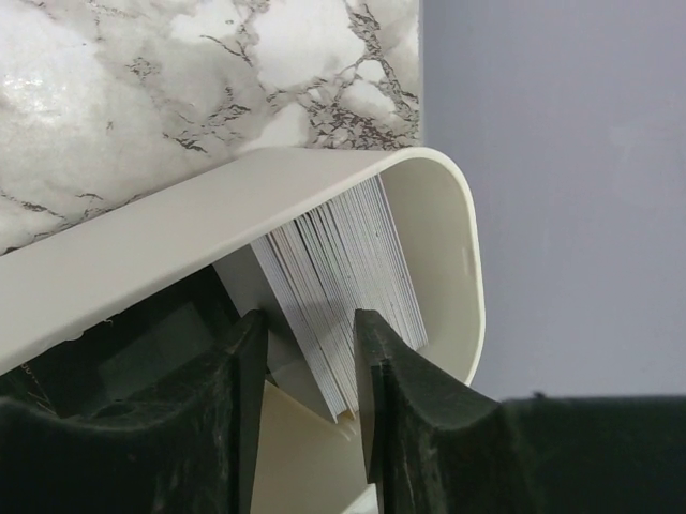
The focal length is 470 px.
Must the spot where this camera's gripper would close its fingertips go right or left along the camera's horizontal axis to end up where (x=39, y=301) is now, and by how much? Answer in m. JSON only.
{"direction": "left", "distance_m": 0.059}

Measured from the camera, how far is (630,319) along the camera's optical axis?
0.802 feet

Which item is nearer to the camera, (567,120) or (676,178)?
(676,178)

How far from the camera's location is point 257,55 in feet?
0.590

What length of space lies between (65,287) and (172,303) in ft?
0.233

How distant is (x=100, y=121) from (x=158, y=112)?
19 mm

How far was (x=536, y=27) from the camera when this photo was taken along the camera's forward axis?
237mm

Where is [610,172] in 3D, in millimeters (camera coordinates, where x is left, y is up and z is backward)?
(-134, 42, -234)

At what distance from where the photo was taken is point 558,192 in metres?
0.255

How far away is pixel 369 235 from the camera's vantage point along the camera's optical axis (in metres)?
0.166

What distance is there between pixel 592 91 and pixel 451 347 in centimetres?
14.8

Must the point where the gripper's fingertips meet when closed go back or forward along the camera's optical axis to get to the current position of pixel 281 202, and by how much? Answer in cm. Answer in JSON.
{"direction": "back", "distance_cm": 2.5}

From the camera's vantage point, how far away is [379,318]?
130mm

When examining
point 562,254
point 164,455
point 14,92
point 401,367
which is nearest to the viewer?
point 164,455

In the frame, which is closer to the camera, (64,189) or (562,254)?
(64,189)

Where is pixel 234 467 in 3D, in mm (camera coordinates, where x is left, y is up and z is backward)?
(20, -40, -86)

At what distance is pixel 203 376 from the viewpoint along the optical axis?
0.088 metres

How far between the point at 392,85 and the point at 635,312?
171mm

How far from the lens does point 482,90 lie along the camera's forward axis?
10.47 inches

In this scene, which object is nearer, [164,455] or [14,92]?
[164,455]

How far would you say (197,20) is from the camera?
0.533ft

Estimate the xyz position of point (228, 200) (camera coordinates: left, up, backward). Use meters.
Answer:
(0.033, 0.016, -0.135)

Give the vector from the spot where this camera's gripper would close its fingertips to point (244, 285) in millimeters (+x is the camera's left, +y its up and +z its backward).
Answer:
(25, 9, -15)

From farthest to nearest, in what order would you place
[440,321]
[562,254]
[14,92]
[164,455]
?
[562,254]
[440,321]
[14,92]
[164,455]

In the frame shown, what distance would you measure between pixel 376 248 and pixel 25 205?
0.115 m

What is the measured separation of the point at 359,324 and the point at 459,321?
2.80 inches

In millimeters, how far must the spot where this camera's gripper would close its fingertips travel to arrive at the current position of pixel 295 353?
23
